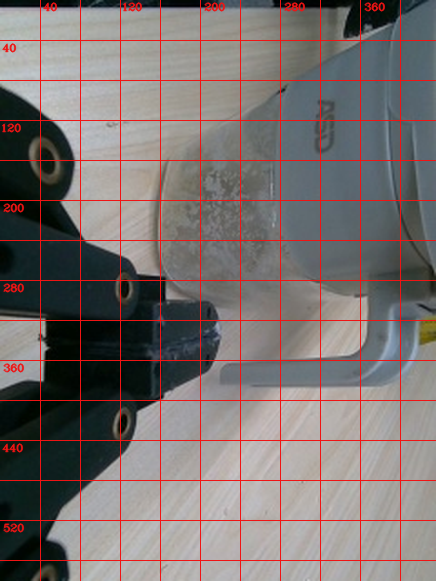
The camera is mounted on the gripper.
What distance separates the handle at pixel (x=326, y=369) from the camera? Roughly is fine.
123mm.
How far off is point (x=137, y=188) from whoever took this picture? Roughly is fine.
168mm.
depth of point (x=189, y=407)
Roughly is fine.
176mm.
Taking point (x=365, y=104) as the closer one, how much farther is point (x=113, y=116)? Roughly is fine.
62mm.
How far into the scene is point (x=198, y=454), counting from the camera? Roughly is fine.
177mm.
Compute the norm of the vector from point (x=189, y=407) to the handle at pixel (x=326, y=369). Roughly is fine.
75mm.
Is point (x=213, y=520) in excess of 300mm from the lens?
No.
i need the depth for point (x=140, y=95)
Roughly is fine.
174mm.
